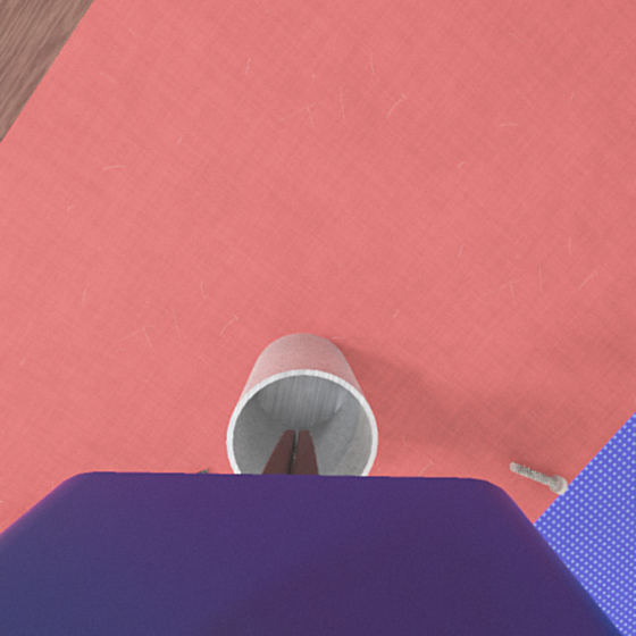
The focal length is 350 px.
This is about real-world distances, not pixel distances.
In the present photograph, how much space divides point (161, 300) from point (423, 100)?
10.21 inches

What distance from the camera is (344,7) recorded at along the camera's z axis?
258 millimetres

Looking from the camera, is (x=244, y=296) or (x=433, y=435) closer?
(x=244, y=296)

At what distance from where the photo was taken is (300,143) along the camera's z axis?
0.886 ft

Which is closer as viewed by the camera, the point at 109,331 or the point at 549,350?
the point at 109,331

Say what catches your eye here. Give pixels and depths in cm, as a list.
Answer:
- bolt (552,482): 31.3 cm
- mug (303,408): 29.8 cm

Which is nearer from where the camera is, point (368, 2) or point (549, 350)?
point (368, 2)

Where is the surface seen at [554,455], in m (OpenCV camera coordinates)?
(0.219, 0.127, 0.322)

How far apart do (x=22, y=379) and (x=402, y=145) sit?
361 mm

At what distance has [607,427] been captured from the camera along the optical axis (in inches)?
12.60

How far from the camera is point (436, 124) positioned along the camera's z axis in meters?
0.273

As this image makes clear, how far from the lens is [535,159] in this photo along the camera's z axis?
28.1 cm

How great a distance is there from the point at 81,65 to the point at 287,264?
8.12 inches

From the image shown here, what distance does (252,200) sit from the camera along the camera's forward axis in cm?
27.4

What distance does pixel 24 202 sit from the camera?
10.46 inches

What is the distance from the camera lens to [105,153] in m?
0.264

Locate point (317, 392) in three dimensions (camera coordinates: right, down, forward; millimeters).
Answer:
(0, 63, 296)

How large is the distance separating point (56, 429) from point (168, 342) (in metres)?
0.122
